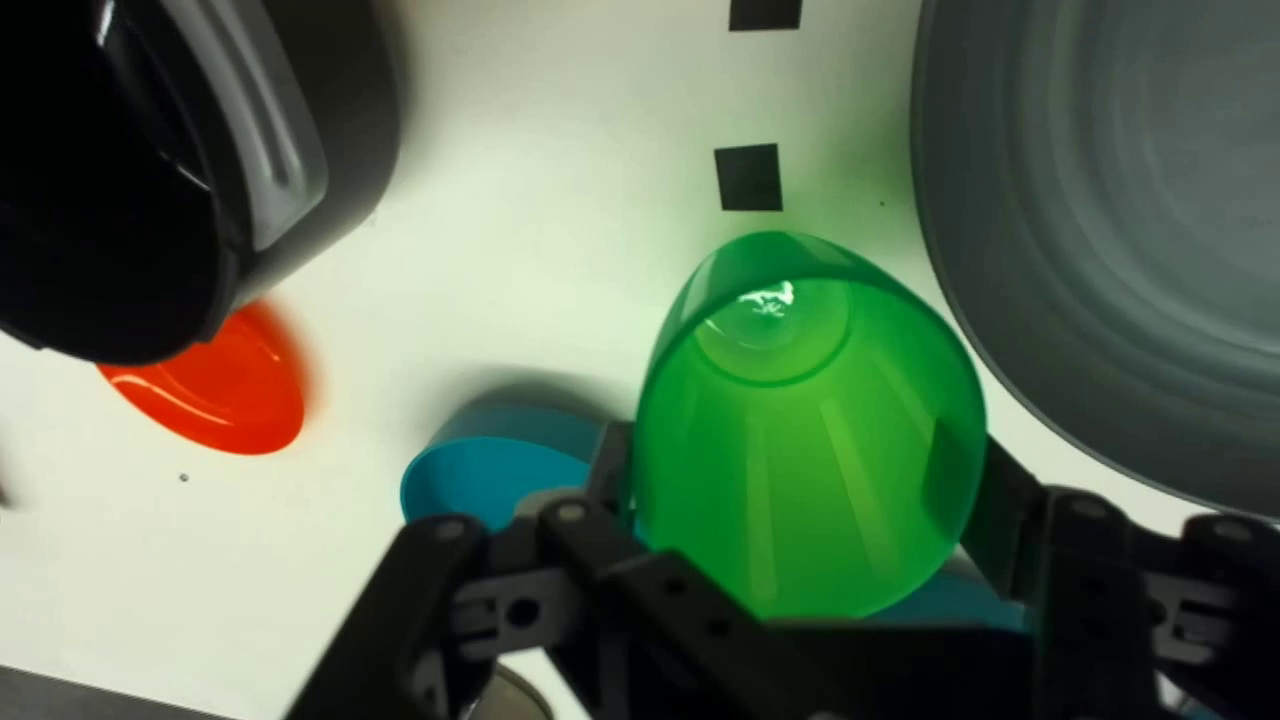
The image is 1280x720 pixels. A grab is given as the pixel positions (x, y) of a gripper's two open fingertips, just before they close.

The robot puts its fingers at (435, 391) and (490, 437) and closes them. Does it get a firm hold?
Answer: Yes

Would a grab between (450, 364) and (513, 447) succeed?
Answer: Yes

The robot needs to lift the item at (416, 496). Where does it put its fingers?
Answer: [[411, 375], [499, 457]]

